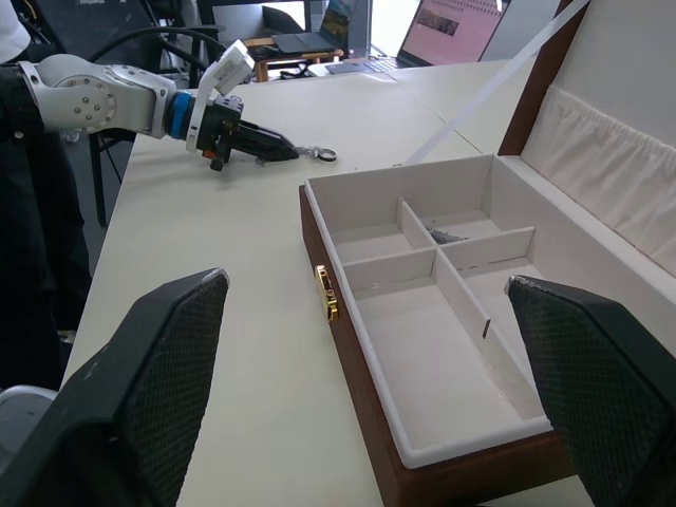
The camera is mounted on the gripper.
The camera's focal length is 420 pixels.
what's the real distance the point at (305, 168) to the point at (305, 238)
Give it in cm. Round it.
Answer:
14 cm.
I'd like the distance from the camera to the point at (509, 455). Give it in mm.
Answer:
162 mm.
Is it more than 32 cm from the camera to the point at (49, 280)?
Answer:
Yes.
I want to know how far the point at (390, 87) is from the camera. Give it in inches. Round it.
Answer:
25 in.
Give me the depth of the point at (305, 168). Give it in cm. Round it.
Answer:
44 cm.
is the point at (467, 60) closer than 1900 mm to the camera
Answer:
Yes.
